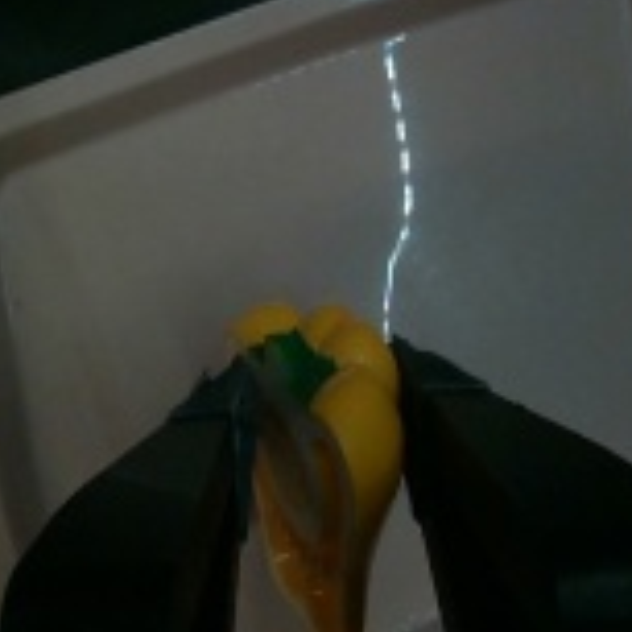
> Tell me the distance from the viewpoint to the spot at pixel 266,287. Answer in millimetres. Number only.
204
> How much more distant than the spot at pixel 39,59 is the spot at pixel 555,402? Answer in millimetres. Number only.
40
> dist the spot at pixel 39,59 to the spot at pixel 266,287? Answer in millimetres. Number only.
85
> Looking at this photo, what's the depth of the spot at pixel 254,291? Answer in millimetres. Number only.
204
